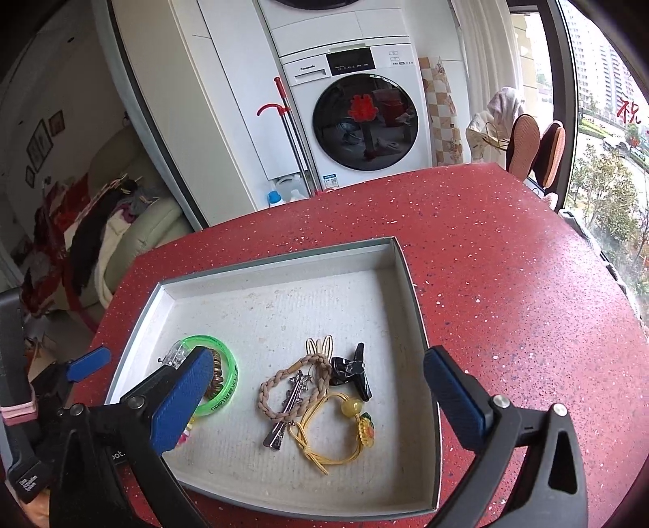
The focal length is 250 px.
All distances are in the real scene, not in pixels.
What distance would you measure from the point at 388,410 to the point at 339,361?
1.91 inches

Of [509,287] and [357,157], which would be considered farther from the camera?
[357,157]

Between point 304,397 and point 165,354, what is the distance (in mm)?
172

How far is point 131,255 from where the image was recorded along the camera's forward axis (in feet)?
2.45

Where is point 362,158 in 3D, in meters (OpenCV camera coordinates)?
(0.217, -0.568, 1.091)

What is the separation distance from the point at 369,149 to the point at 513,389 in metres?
1.16

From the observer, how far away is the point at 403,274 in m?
0.19

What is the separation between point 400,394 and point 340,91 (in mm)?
1135

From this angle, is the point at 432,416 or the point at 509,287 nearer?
the point at 432,416

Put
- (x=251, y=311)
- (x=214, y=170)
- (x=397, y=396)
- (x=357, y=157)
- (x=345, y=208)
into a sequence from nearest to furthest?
(x=397, y=396) → (x=251, y=311) → (x=345, y=208) → (x=214, y=170) → (x=357, y=157)

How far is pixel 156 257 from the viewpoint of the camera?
41.9cm

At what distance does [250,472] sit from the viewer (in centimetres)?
13.1

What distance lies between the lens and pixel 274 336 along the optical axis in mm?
212

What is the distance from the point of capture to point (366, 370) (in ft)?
0.56

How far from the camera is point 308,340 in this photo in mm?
200

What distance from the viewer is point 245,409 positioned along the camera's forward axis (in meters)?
0.17

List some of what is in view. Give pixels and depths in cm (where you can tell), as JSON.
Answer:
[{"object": "silver clip", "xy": [275, 434], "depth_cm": 14.3}, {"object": "braided tan tie", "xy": [280, 390]}, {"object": "yellow cord tie", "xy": [332, 442]}]

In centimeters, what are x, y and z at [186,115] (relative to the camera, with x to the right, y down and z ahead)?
(-49.2, -60.7, 69.6)
